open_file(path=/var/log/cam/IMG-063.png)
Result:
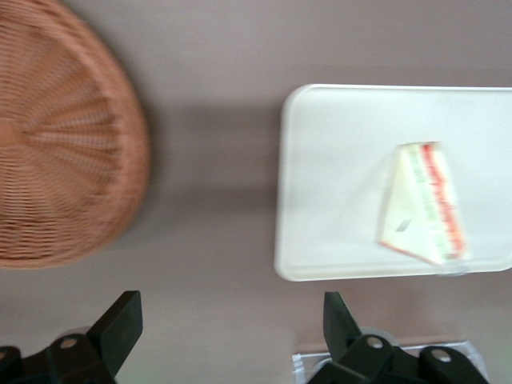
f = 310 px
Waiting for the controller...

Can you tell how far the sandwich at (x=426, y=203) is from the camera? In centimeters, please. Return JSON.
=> {"answer_cm": 34.9}
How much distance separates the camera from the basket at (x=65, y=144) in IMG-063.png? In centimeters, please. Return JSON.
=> {"answer_cm": 33.3}
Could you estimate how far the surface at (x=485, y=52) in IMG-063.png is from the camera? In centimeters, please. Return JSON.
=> {"answer_cm": 34.8}
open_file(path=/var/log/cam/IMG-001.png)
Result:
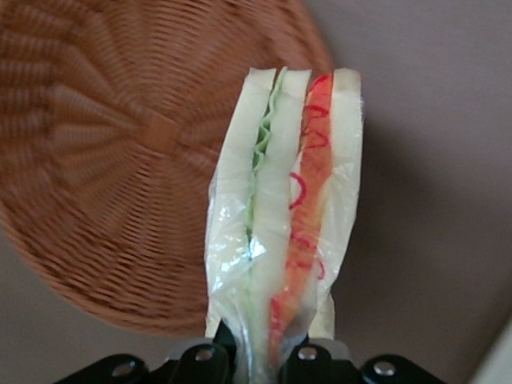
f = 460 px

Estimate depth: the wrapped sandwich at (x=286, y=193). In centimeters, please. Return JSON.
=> {"answer_cm": 15.5}
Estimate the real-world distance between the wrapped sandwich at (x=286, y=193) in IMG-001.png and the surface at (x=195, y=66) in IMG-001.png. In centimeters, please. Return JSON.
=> {"answer_cm": 21.7}
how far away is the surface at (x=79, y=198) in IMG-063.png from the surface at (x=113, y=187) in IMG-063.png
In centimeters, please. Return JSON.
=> {"answer_cm": 4.7}
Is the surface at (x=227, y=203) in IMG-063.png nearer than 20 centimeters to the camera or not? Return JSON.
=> {"answer": false}
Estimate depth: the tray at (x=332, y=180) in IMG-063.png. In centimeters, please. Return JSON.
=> {"answer_cm": 39.4}
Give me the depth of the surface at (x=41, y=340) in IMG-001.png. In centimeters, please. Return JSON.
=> {"answer_cm": 47.4}
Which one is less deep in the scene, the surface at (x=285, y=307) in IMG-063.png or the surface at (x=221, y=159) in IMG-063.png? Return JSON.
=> {"answer": "surface at (x=221, y=159) in IMG-063.png"}
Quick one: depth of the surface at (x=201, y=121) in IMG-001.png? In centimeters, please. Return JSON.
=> {"answer_cm": 35.1}
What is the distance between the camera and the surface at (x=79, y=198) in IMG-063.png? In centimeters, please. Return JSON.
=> {"answer_cm": 36.2}
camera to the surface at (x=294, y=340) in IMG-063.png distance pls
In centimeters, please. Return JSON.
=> {"answer_cm": 50.9}
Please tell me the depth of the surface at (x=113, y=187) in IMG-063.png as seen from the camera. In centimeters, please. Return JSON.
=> {"answer_cm": 35.4}
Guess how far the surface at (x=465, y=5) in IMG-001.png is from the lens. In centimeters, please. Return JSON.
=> {"answer_cm": 28.4}
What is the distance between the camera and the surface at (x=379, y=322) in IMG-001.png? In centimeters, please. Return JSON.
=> {"answer_cm": 35.3}
